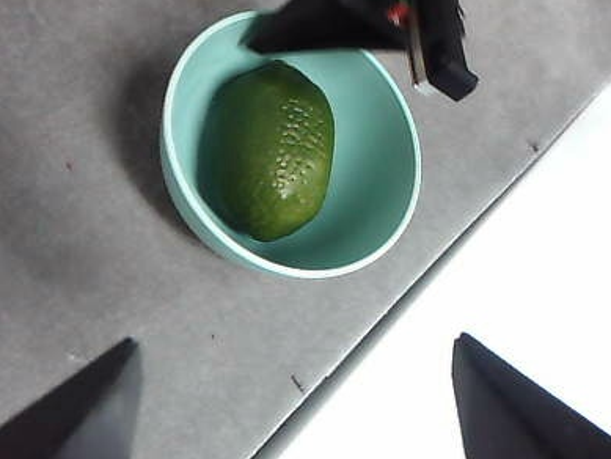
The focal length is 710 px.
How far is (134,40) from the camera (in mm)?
336

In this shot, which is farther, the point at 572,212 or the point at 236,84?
the point at 572,212

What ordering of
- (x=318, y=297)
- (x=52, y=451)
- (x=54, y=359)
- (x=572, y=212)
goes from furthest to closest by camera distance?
1. (x=572, y=212)
2. (x=318, y=297)
3. (x=54, y=359)
4. (x=52, y=451)

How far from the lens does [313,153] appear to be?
30.7 cm

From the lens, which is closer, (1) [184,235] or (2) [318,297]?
(1) [184,235]

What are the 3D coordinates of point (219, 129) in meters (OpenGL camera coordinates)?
(-0.038, 0.044, -0.313)

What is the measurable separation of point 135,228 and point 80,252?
26 mm

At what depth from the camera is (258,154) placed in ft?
0.980

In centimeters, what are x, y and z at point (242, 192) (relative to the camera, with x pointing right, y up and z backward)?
(-2.7, 1.6, -30.2)

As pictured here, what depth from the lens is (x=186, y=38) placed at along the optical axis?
35.0cm

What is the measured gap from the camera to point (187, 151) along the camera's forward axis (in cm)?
32.1

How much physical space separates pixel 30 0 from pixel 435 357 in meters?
0.260

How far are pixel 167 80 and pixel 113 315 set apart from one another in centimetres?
11.5

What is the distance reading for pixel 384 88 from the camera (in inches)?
13.10

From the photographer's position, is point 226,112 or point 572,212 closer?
point 226,112

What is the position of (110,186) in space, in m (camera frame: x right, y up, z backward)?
(-0.086, 0.019, -0.314)

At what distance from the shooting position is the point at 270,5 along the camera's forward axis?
0.379 meters

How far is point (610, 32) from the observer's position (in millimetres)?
507

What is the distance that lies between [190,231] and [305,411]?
0.097 meters

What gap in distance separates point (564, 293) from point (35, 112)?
0.999 ft

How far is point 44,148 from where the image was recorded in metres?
0.305

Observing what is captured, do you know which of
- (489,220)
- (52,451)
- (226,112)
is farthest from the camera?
(489,220)

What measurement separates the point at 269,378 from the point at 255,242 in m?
0.061
